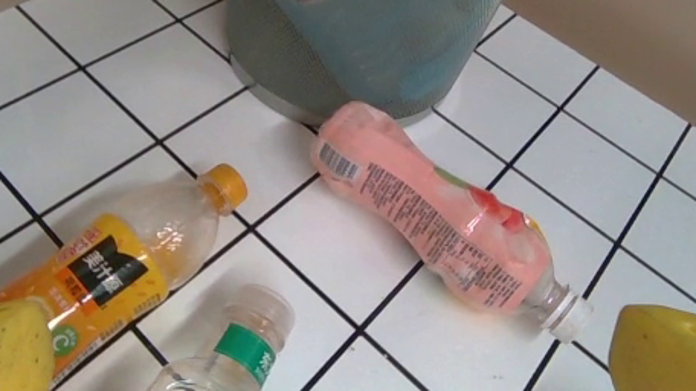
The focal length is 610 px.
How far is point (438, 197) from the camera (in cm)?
38.6
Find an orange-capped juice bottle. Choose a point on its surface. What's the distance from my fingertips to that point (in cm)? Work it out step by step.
Where the fingertips would meet: at (331, 333), depth ≈ 9.4 cm
Orange-capped juice bottle: at (150, 243), depth ≈ 33.5 cm
Forward = object depth - fingertip depth = 33.5 - 9.4 = 24.1 cm
Right of the fingertips ≈ -9.7 cm
Down from the fingertips ≈ 3.8 cm
Straight-line distance = √(forward² + right² + down²) = √(24.1² + (-9.7)² + 3.8²) = 26.3 cm
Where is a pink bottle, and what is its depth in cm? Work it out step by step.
Pixel: (480, 243)
Edge pixels: (320, 131), (584, 323)
Apparent size = √((584 - 320)² + (323 - 131)²) = 326 px
Actual size ≈ 20.3 cm
Distance = focal length × actual size / apparent size = 610 × 20.3 / 326 = 38.0 cm
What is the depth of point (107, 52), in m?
0.506
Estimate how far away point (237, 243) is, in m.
0.410
